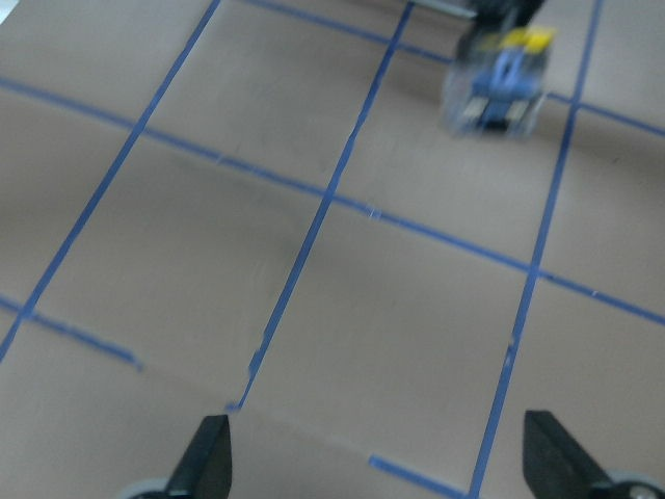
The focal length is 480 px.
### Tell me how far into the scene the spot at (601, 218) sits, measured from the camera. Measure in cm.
Approximately 48.8 centimetres.

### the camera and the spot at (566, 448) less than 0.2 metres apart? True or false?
True.

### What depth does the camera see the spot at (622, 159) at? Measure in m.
Approximately 0.496 metres.

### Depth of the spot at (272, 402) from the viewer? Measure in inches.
Approximately 17.6 inches.

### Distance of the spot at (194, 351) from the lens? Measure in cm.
Approximately 44.6 centimetres.

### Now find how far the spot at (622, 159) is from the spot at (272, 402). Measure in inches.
Approximately 16.9 inches.

